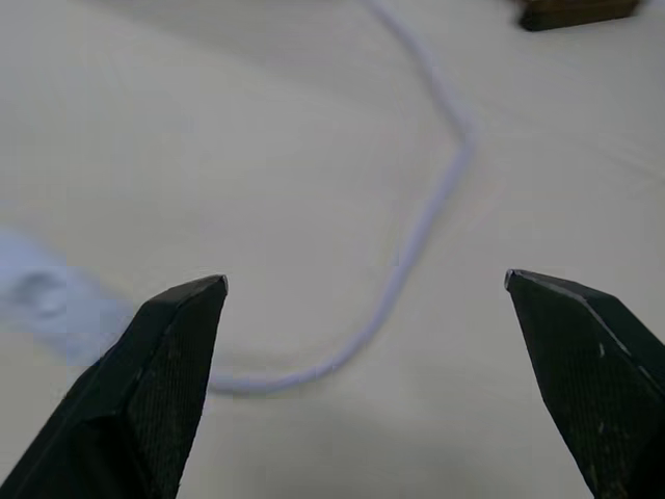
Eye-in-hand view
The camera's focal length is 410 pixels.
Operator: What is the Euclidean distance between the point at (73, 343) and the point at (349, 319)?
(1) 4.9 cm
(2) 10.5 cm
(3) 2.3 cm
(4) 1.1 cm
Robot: 2
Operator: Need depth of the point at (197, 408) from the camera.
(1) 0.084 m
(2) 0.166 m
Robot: 1
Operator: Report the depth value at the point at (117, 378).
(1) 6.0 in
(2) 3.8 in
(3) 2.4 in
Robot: 3
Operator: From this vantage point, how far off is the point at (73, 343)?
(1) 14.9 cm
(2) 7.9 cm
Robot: 1
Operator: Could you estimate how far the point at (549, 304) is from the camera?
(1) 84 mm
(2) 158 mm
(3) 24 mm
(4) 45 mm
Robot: 1
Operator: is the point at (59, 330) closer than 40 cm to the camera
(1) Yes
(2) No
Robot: 1
